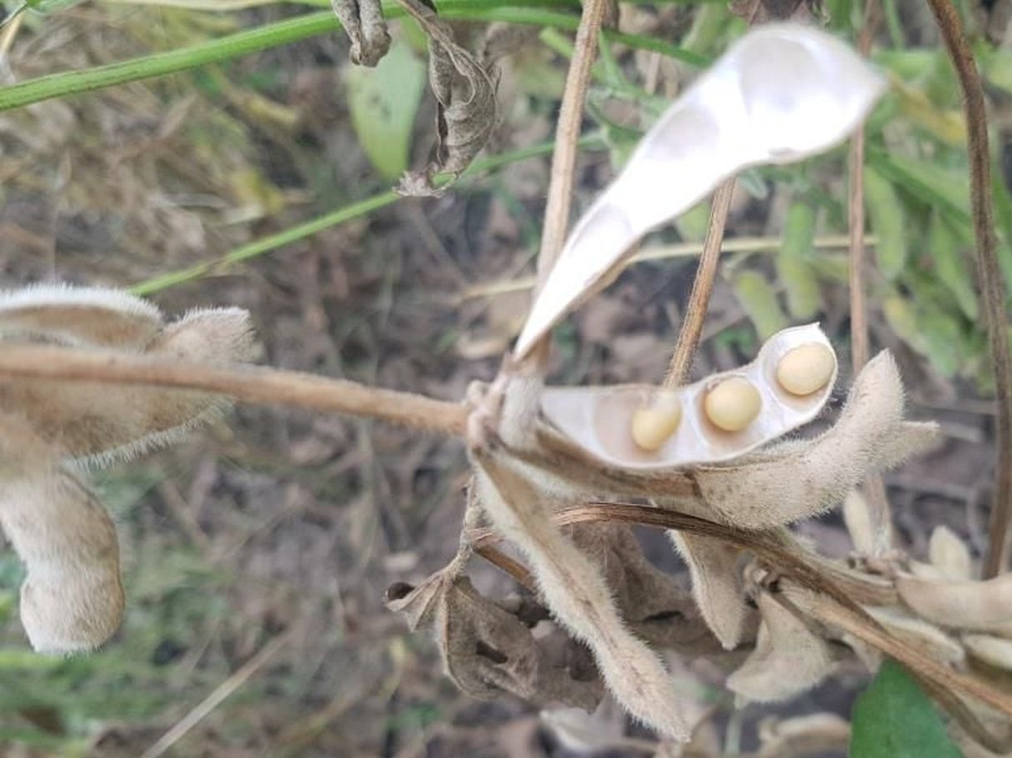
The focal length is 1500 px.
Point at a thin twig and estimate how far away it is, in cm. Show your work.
Position in the image: (665, 253)
Edge pixels: (459, 298), (872, 238)
Apparent size = √((872 − 459)² + (298 − 238)²) = 417 px
Physical size ≈ 8.9 cm
Depth = focal length × physical size ÷ apparent size = 1500 × 8.9 ÷ 417 = 32.0 cm
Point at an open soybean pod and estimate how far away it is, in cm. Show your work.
Position in the image: (714, 147)
Edge pixels: (517, 341), (844, 44)
Apparent size = √((844 − 517)² + (341 − 44)²) = 442 px
Physical size ≈ 4.6 cm
Depth = focal length × physical size ÷ apparent size = 1500 × 4.6 ÷ 442 = 15.6 cm
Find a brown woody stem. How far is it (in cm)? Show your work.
Position in the image: (702, 288)
Edge pixels: (674, 386), (732, 178)
Apparent size = √((732 − 674)² + (386 − 178)²) = 216 px
Physical size ≈ 3.0 cm
Depth = focal length × physical size ÷ apparent size = 1500 × 3.0 ÷ 216 = 20.8 cm
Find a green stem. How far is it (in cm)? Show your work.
Position in the image: (333, 221)
Edge pixels: (130, 291), (595, 134)
Apparent size = √((595 − 130)² + (291 − 134)²) = 491 px
Physical size ≈ 8.8 cm
Depth = focal length × physical size ÷ apparent size = 1500 × 8.8 ÷ 491 = 26.9 cm
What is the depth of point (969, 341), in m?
0.303
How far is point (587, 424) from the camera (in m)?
0.174
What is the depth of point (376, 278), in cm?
44.0
